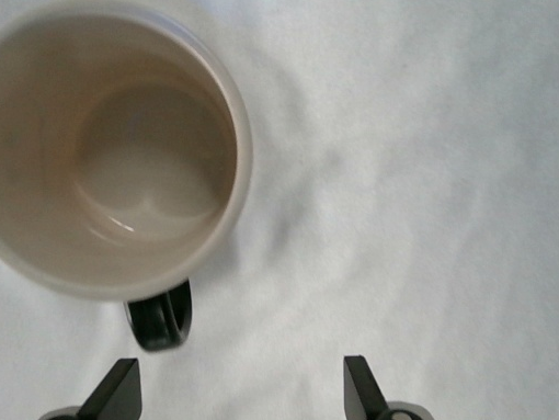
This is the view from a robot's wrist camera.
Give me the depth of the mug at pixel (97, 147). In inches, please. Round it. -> Measured from the camera, the mug at pixel (97, 147) is 8 inches away.
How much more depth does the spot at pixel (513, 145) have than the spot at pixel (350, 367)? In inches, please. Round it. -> The extra depth of the spot at pixel (513, 145) over the spot at pixel (350, 367) is 4 inches.
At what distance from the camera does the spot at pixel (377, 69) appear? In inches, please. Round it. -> The camera is separated from the spot at pixel (377, 69) by 9 inches.
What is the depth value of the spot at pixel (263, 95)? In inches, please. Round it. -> Seen from the camera, the spot at pixel (263, 95) lies at a depth of 9 inches.
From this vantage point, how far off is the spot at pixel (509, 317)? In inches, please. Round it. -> The spot at pixel (509, 317) is at a depth of 10 inches.
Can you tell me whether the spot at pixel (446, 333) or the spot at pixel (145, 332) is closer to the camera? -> Weighing the spot at pixel (446, 333) against the spot at pixel (145, 332) for camera distance, the nearer is the spot at pixel (145, 332).
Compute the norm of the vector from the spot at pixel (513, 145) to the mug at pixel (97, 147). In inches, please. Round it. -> Straight-line distance, the spot at pixel (513, 145) to the mug at pixel (97, 147): 9 inches.
